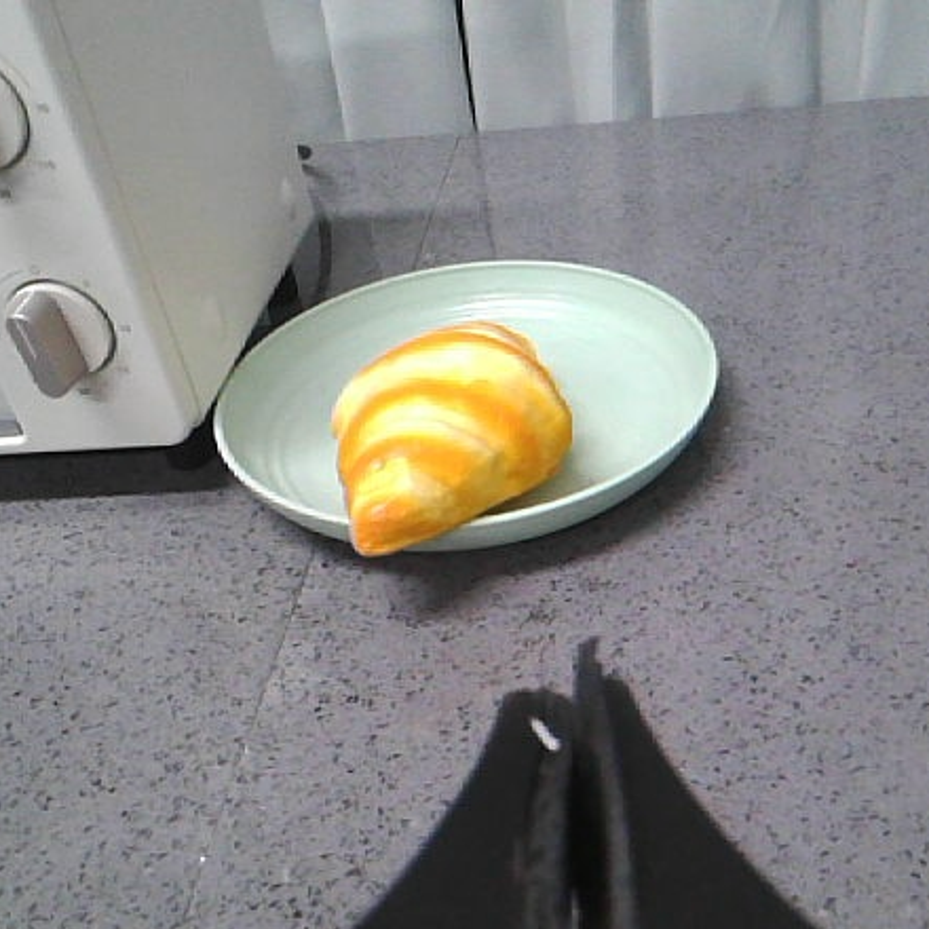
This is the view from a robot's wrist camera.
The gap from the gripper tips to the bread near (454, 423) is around 22 centimetres.
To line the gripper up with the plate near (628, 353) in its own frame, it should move 3 centimetres right and 3 centimetres down.
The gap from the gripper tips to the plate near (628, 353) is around 34 centimetres.
